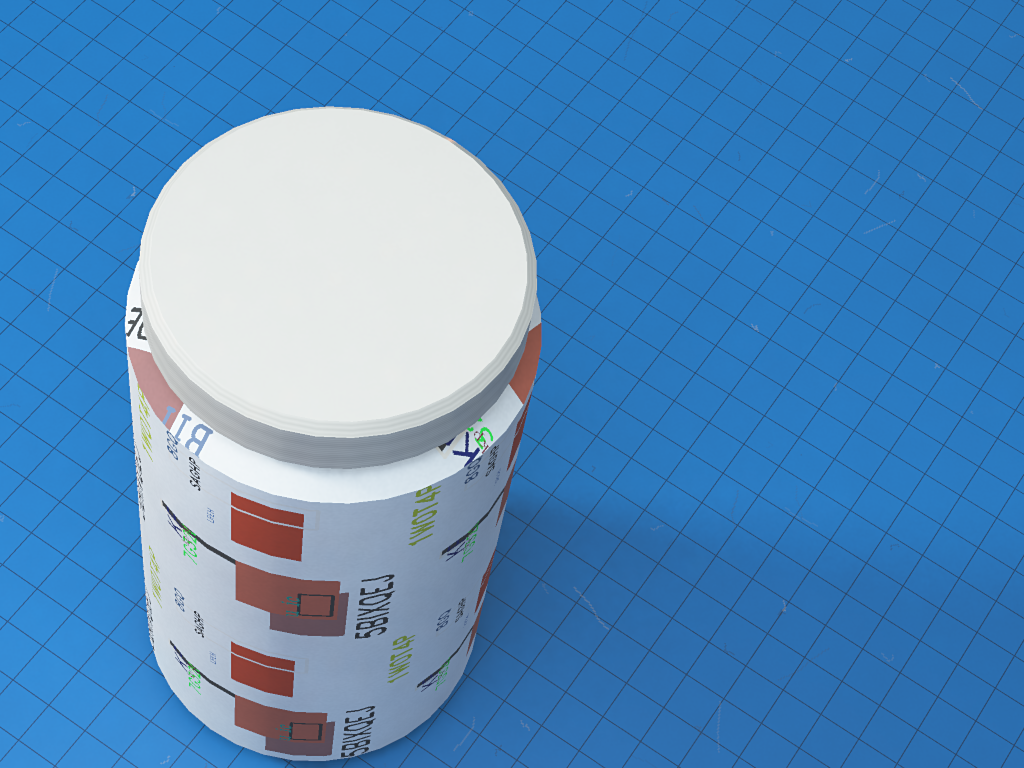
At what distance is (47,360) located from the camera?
1.780 ft

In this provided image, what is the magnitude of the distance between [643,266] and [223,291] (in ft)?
0.703

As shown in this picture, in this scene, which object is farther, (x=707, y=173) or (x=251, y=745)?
(x=707, y=173)

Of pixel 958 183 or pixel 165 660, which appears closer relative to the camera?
pixel 165 660

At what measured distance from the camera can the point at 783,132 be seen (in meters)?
0.605

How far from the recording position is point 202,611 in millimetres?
441

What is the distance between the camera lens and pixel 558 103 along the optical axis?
601 millimetres

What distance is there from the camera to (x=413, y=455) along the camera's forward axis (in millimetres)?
382

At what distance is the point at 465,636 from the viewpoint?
1.571 feet

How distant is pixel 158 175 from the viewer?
57.5cm

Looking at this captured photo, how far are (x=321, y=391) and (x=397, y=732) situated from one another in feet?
0.464

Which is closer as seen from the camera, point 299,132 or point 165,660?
point 299,132

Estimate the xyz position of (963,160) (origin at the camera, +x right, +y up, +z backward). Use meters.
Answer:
(0.125, 0.062, -0.607)

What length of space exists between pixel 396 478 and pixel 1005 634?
20.8 centimetres

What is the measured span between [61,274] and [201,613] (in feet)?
0.476

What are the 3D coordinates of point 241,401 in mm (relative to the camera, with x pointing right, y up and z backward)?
(-46, -3, -371)

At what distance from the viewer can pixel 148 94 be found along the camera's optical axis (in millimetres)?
588
